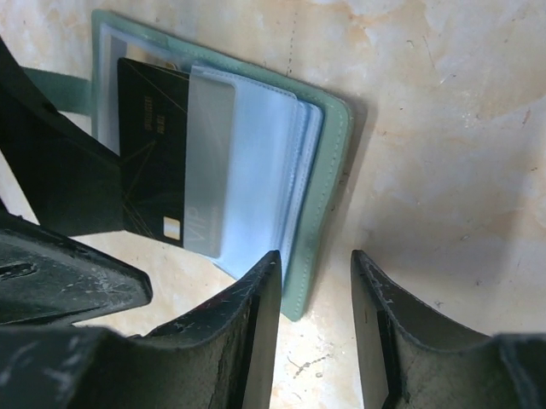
[request] Sanity check: how long is the black card really?
A. 0.084 m
B. 0.134 m
[reply] A.
[request] i need the depth for the black card
A. 0.292 m
B. 0.159 m
[reply] B.
